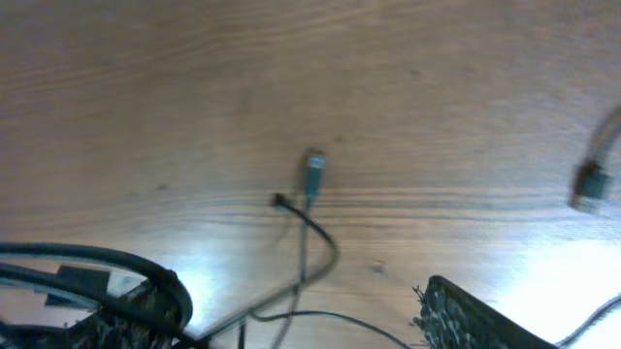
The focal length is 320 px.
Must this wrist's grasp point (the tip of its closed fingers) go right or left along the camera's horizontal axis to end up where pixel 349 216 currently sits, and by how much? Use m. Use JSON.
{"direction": "right", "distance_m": 0.039}

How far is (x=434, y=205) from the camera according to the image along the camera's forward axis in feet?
0.865

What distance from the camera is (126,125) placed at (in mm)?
346

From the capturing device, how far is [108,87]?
1.129ft

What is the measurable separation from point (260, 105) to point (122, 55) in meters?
0.168

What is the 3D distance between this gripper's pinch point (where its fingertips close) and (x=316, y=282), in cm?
23.0

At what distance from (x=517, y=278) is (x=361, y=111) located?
187 millimetres

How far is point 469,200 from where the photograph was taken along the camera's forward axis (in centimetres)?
25.5

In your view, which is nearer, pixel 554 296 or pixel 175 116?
pixel 554 296

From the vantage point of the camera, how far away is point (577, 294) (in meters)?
0.244

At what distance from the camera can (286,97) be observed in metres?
0.285

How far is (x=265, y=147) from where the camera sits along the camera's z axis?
0.987 feet

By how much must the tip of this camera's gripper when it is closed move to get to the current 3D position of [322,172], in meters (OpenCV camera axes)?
(0.014, -0.036, 0.193)

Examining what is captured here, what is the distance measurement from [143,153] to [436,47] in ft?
1.016

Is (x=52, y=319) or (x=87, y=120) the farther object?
(x=52, y=319)

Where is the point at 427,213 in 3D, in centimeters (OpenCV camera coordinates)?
(10.1, 3.4, 26.7)

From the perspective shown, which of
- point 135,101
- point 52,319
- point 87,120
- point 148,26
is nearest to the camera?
point 148,26

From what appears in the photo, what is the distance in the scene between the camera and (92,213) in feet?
1.277

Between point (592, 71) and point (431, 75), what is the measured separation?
0.104 m

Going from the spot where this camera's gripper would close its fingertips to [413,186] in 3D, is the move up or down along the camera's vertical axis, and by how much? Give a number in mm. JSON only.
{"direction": "up", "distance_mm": 24}

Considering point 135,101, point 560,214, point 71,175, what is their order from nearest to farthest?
point 560,214
point 135,101
point 71,175

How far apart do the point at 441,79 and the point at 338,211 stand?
14.1 cm

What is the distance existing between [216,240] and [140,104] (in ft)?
0.552

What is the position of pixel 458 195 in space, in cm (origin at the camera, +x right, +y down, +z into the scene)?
(12.3, 1.8, 25.6)

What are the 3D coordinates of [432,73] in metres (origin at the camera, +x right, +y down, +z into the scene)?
(0.097, -0.079, 0.245)

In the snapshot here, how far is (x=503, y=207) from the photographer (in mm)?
248
